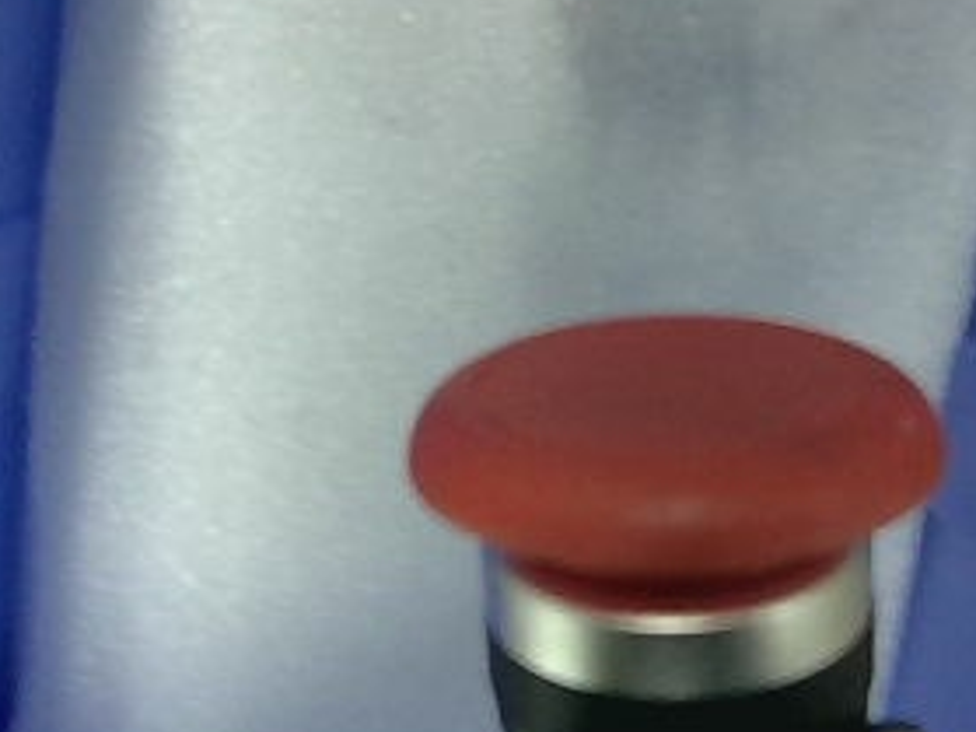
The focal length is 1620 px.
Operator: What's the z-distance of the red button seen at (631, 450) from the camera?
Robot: 0.14 m
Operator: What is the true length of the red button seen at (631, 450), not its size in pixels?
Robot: 0.05 m
